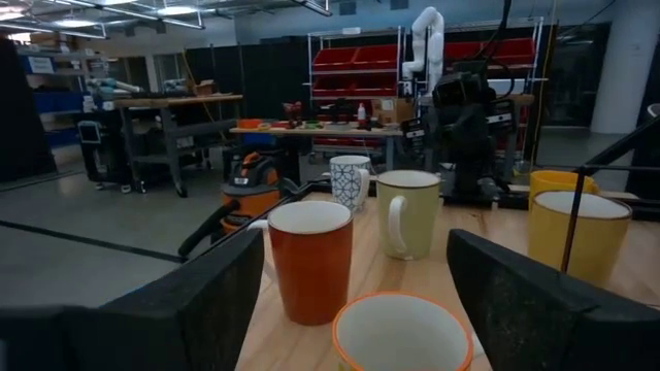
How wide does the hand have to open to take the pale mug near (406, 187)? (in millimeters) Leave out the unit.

82

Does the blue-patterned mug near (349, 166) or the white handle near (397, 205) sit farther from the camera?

blue-patterned mug

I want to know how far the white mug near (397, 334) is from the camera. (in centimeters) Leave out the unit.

23.7

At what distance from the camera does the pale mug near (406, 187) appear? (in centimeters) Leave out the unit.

45.9

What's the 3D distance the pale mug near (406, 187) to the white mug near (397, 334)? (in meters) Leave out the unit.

0.253

